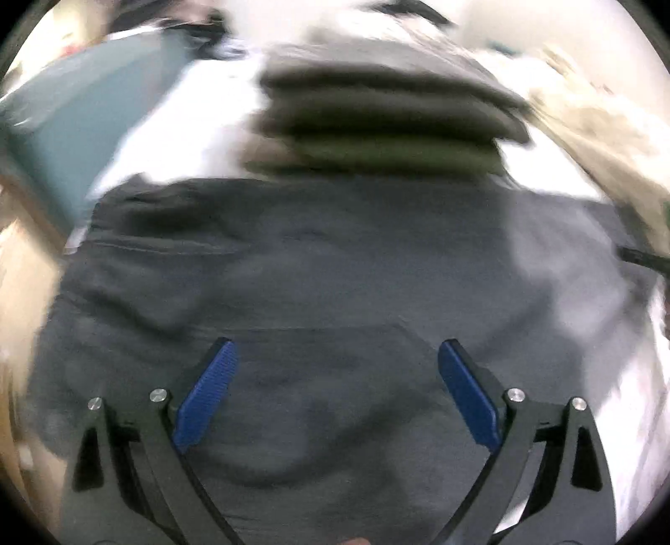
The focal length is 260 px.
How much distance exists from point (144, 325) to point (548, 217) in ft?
1.472

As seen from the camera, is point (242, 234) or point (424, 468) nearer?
point (424, 468)

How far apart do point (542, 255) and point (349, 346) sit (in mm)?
245

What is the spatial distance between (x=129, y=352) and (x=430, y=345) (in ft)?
0.659

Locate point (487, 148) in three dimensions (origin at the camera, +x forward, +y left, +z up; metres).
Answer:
(0.187, -0.139, 0.112)

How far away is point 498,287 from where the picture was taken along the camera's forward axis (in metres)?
0.199

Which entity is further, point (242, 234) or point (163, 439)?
point (242, 234)

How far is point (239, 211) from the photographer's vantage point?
0.662 ft

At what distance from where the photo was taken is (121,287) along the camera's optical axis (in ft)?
0.421

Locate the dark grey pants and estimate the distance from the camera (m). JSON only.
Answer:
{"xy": [335, 285], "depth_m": 0.186}

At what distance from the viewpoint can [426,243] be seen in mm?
215

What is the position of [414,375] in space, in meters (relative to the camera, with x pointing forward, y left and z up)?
(0.154, -0.052, -0.068)

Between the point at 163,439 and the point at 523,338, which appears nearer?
the point at 163,439

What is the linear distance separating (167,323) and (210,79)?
64.3 cm

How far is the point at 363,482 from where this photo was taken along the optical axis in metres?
0.113

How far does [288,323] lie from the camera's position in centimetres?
16.3

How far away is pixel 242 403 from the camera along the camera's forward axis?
0.438 feet

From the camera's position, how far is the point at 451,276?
20.0 centimetres
